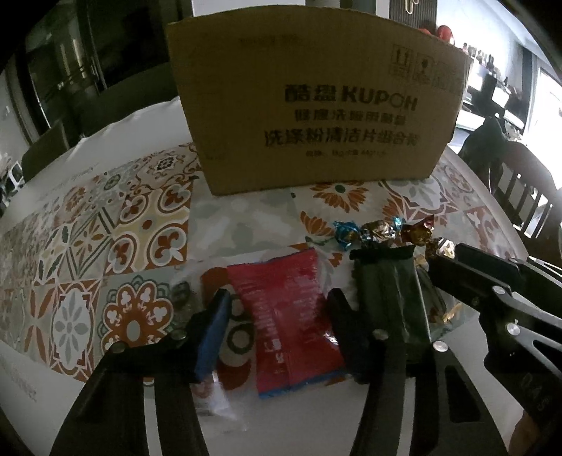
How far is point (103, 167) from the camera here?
0.848ft

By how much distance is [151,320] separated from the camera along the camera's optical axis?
125 mm

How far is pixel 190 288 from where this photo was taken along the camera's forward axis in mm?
124

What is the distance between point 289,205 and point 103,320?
0.187 meters

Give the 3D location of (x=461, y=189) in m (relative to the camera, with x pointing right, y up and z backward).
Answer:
(0.223, 0.059, -0.188)

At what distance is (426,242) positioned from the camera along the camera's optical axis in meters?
0.110

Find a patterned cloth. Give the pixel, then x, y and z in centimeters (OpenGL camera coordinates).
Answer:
(147, 224), at (-12.3, 1.3, -17.7)

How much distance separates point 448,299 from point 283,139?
165 mm

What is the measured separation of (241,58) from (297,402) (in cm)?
19.8

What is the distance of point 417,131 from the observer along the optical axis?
139 millimetres

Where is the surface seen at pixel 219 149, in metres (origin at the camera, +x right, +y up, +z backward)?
(-0.043, 0.065, -0.145)

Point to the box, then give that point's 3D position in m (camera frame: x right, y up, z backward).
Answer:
(316, 105), at (0.025, 0.088, -0.122)

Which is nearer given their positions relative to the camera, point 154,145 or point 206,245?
point 206,245

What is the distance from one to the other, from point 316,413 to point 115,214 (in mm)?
257

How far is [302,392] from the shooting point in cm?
10.0

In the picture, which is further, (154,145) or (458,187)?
(154,145)

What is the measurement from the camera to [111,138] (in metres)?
0.334

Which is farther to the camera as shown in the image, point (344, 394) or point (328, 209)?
point (328, 209)

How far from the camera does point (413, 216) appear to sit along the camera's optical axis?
0.167 meters

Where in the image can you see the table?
[105, 133]
